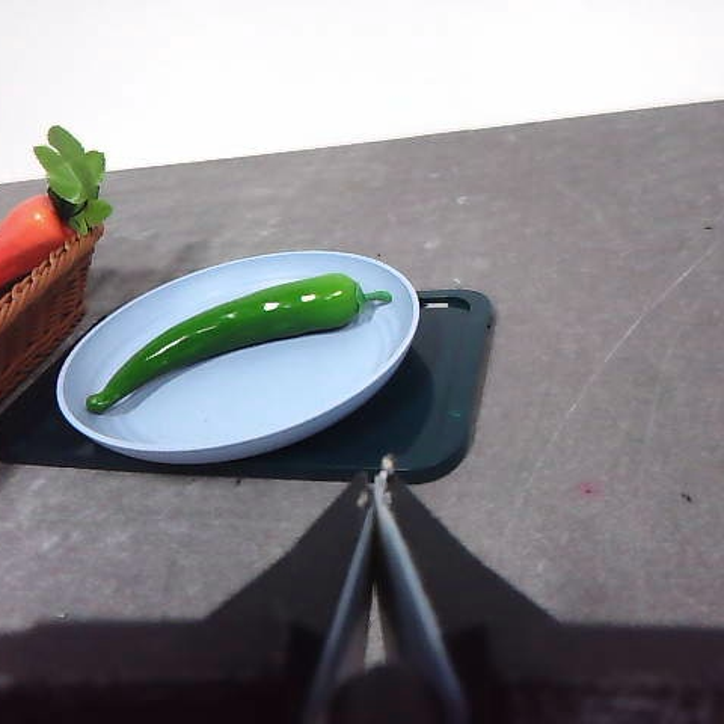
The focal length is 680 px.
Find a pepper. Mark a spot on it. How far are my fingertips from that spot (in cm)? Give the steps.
Where the fingertips would meet: pixel (381, 523), depth ~ 12.3 cm
Pepper: pixel (236, 334), depth ~ 39.5 cm
Ahead = object depth - fingertip depth = 39.5 - 12.3 = 27.2 cm
Right of the fingertips ~ -8.2 cm
Down from the fingertips ~ -4.5 cm
Distance = sqrt(ahead**2 + right**2 + down**2) = sqrt(27.2**2 + (-8.2)**2 + (-4.5)**2) = 28.8 cm
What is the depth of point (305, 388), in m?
0.36
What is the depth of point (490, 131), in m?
0.69
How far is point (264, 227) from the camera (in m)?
0.58
